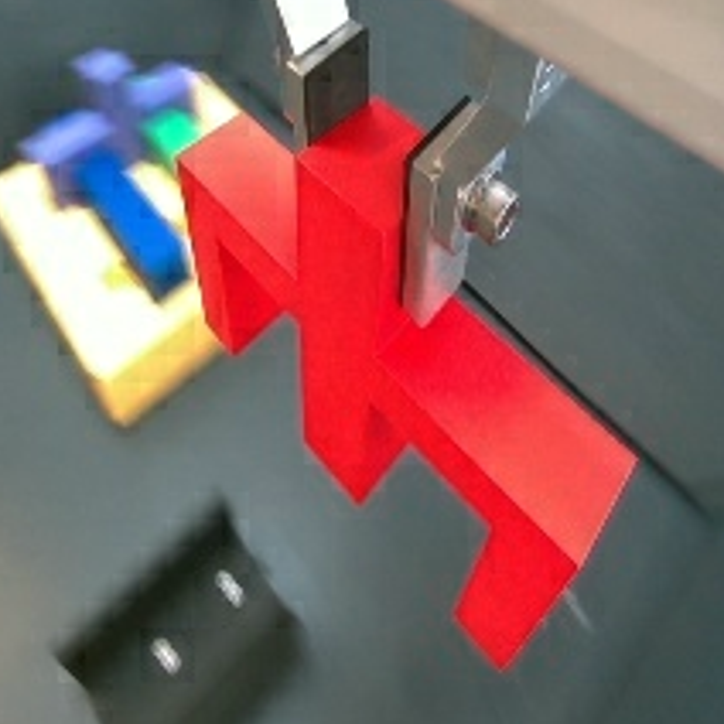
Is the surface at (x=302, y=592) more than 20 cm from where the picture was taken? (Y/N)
Y
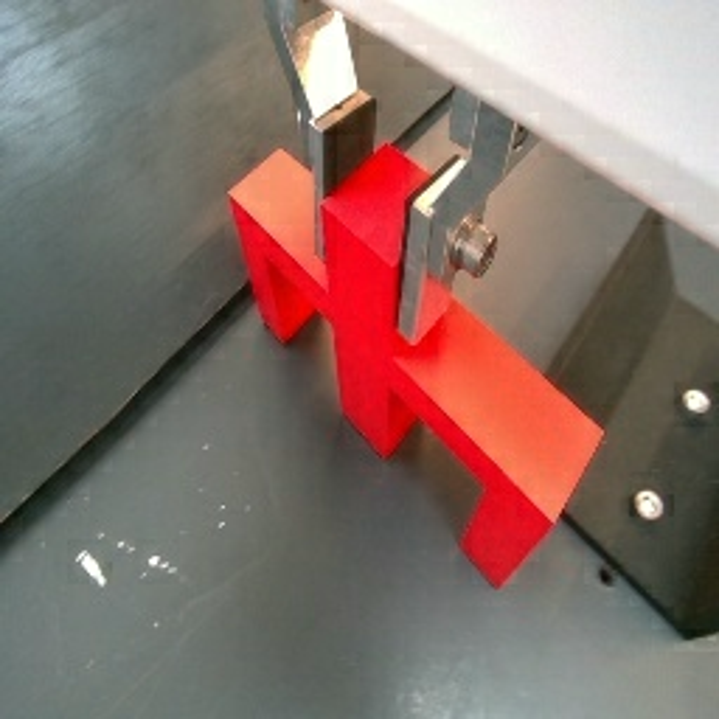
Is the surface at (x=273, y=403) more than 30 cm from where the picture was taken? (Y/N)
N
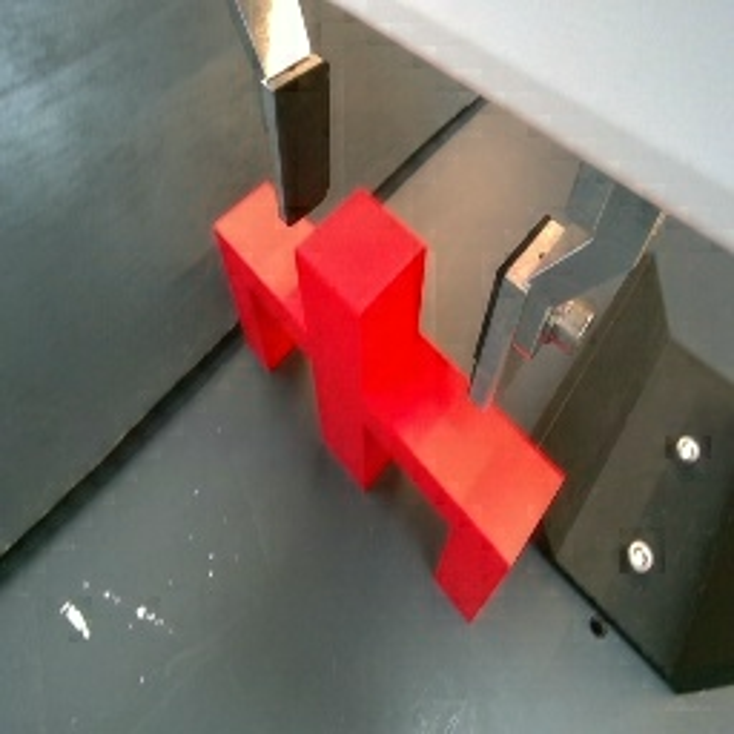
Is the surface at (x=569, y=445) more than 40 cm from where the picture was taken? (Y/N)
N
